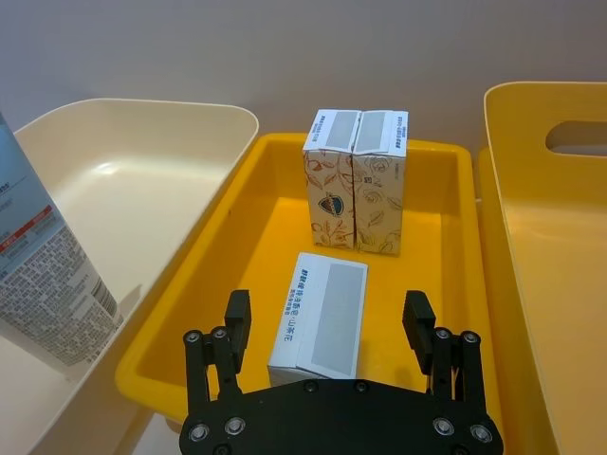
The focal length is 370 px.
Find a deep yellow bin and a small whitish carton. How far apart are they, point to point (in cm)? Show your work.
Deep yellow bin: pixel (251, 239), depth ≈ 31.9 cm
Small whitish carton: pixel (380, 147), depth ≈ 24.8 cm
Gap in the image plane ≈ 11.5 cm
Depth gap = 31.9 − 24.8 = 7.1 cm
Distance = √(gap in the image plane² + depth gap²) = √(11.5² + 7.1²) = 13.5 cm
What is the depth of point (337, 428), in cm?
10.8
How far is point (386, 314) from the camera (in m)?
0.277
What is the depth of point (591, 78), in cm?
27.1
